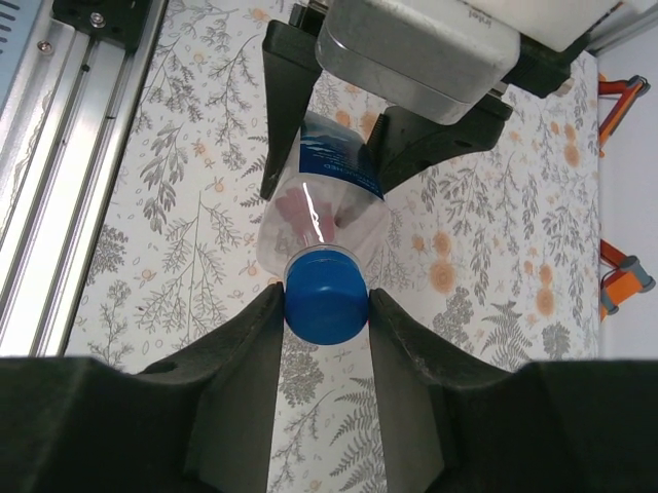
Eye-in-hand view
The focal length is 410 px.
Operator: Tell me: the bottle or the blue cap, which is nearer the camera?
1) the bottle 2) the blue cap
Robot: 2
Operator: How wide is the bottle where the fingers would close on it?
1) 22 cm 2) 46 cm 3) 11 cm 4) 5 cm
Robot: 4
